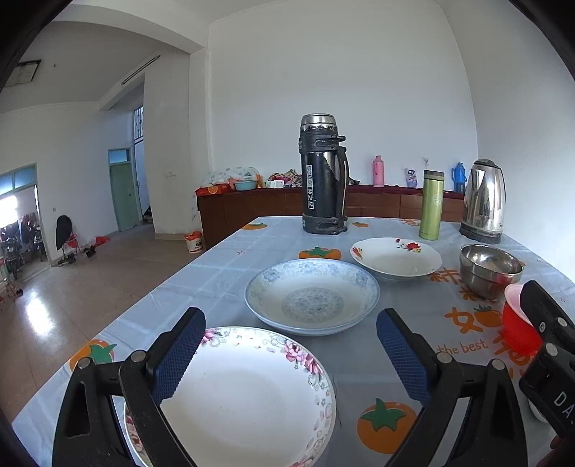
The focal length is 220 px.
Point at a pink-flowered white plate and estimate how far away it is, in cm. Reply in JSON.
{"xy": [248, 399], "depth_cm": 15.6}
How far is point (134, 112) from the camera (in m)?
4.121
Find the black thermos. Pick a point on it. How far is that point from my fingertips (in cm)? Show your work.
Where the fingertips would meet: at (289, 305), depth ≈ 13.1 cm
Black thermos: at (323, 176), depth ≈ 54.6 cm
Ahead = object depth - fingertip depth = 54.6 - 13.1 = 41.5 cm
Right of the fingertips ≈ 8.7 cm
Down from the fingertips ≈ -21.8 cm
Distance = √(ahead² + right² + down²) = √(41.5² + 8.7² + (-21.8)²) = 47.7 cm
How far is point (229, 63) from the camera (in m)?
2.267
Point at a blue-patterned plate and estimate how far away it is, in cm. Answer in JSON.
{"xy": [311, 296], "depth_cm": 30.9}
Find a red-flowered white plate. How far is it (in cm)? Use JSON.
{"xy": [395, 257], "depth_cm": 41.9}
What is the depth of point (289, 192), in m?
2.320
